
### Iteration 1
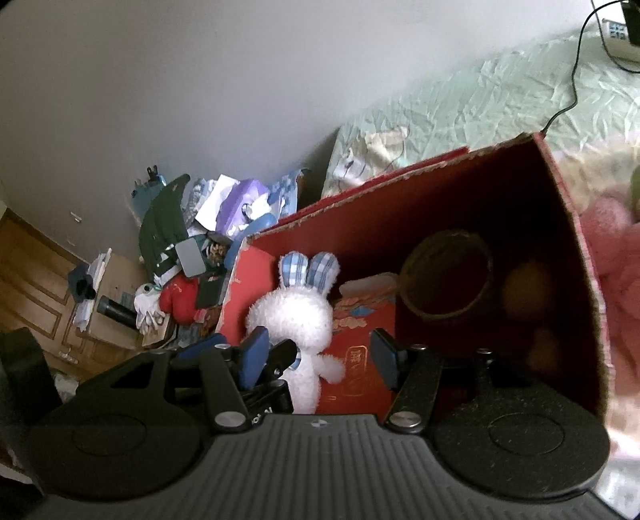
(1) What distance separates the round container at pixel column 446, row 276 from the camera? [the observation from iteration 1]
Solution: 9.0 inches.
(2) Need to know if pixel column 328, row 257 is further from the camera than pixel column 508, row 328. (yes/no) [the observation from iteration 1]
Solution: Yes.

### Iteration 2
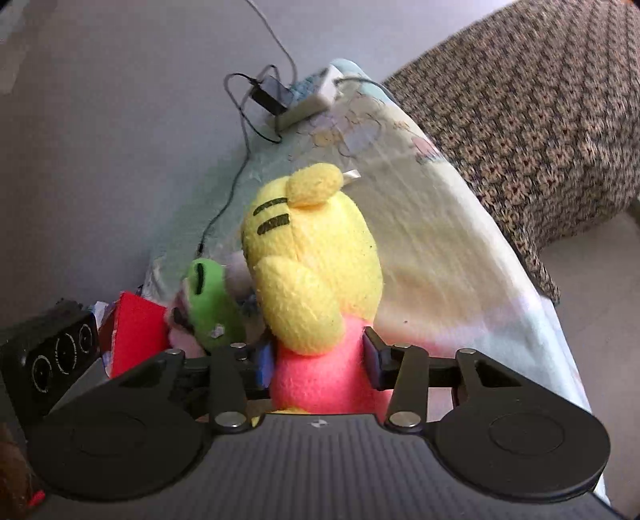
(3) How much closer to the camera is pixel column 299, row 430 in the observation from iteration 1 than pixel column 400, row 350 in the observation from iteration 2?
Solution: 1.6 inches.
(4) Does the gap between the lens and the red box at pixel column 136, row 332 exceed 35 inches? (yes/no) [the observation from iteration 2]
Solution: No.
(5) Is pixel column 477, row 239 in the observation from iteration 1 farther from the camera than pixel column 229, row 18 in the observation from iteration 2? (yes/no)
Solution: No.
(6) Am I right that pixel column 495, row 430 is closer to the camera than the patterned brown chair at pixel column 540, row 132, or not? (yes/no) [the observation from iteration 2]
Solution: Yes.
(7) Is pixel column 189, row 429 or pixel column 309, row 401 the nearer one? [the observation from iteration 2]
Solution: Pixel column 189, row 429.
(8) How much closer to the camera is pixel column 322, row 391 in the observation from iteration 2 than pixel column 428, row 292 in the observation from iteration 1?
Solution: 5.1 inches.
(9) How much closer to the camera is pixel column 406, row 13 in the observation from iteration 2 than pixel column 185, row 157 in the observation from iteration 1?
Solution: 11.9 inches.
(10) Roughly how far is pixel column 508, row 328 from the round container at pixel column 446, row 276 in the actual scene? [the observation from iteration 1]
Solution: 2.8 inches.
